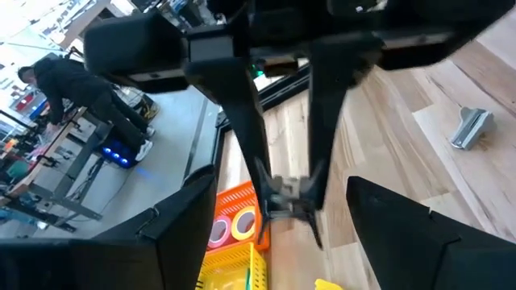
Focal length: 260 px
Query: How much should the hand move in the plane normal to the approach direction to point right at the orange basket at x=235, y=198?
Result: 5.6 cm left and 19.8 cm down
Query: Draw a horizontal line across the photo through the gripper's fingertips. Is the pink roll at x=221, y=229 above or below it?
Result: below
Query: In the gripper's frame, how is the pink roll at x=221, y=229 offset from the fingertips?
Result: 8.1 cm left, 24.5 cm down and 29.6 cm forward
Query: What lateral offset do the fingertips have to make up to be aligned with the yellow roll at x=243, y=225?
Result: 4.0 cm left
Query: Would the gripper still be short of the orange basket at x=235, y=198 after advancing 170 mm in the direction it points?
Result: yes
